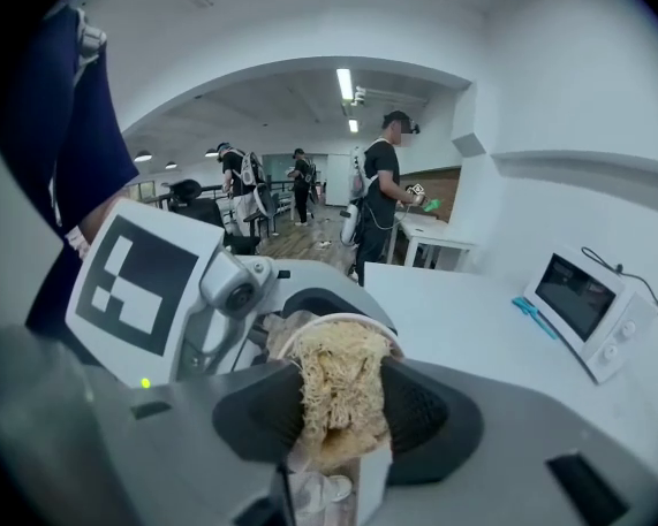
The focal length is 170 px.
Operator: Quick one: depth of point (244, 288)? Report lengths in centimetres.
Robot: Point (244, 288) sits about 8.5 cm away.
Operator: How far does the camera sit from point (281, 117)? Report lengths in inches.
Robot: About 166.1 in from the camera.
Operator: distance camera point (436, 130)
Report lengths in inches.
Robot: It's roughly 75.7 in from the lens.
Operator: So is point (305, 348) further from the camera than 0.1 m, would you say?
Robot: No.
